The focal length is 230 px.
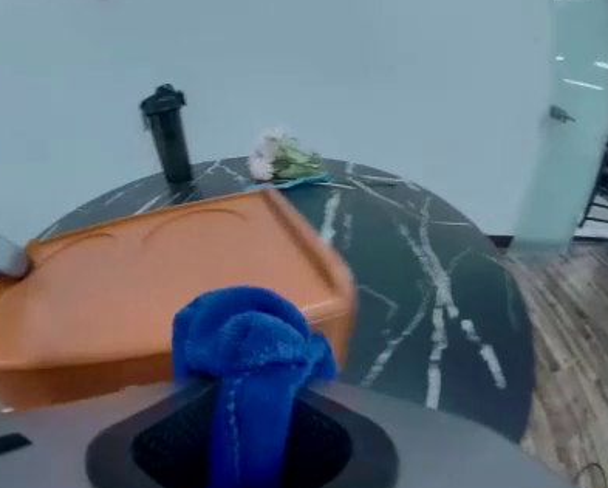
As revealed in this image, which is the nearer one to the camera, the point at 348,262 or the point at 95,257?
the point at 95,257

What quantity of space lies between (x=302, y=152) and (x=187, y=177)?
0.275 metres

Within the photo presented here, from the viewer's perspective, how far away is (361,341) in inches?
6.61

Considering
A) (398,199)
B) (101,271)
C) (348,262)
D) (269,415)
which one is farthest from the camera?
(398,199)

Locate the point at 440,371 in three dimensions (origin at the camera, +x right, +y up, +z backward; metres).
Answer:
(0.100, -0.086, -0.148)

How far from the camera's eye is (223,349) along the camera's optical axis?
8.6 cm

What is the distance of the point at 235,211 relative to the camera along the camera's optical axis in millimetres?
182

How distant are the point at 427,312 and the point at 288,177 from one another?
0.350 meters

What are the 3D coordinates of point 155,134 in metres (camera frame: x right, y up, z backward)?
(-0.314, 0.252, -0.423)

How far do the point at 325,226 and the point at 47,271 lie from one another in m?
0.303

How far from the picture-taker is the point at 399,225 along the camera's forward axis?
1.043ft

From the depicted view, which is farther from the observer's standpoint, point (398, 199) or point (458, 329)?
point (398, 199)

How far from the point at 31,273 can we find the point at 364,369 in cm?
27.4

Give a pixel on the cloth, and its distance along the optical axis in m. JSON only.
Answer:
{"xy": [246, 341], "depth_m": 0.088}

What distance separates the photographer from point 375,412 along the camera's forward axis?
6.5 centimetres

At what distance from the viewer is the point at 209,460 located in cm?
7.1

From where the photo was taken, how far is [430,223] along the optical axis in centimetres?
32.6

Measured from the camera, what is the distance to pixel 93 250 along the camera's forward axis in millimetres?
137

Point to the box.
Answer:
(141, 278)
